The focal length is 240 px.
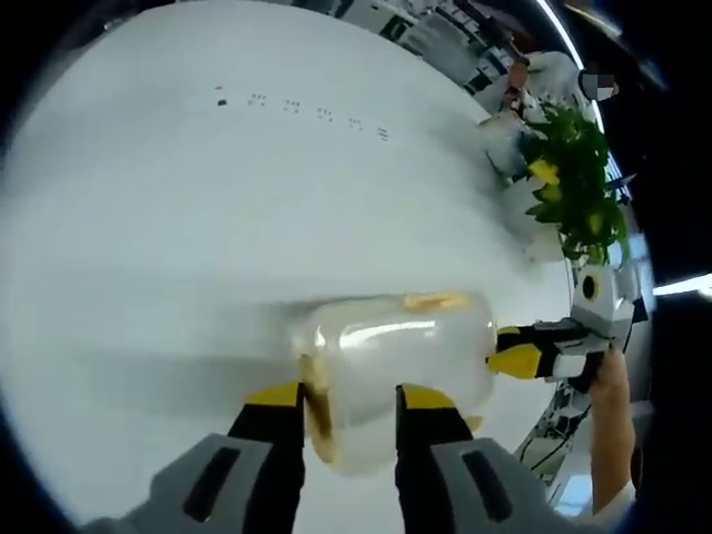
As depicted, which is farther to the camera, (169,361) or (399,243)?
(399,243)

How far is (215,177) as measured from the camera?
16.6 cm

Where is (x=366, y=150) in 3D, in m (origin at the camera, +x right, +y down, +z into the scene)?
(0.016, -0.151, 0.256)

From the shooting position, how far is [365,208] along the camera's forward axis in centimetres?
23.5

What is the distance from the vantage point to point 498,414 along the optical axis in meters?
0.294

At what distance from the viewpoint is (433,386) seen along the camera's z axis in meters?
0.231

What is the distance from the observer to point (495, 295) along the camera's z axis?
1.095ft

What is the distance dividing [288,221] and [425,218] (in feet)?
0.562

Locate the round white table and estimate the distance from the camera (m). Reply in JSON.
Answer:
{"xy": [223, 200], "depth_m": 0.167}

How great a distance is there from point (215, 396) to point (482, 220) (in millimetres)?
438

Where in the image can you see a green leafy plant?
[576, 185]

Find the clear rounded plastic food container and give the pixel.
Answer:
[389,362]

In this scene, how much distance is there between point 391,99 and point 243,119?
26.5 cm

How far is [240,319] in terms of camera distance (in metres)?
0.158

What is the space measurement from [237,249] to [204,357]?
0.087 meters

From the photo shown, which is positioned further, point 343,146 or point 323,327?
point 343,146

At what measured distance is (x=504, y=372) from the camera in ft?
0.502

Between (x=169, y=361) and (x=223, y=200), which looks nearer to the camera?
(x=169, y=361)

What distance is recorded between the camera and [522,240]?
1.401 feet

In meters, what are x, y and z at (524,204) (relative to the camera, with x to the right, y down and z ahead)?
(0.370, -0.154, 0.391)
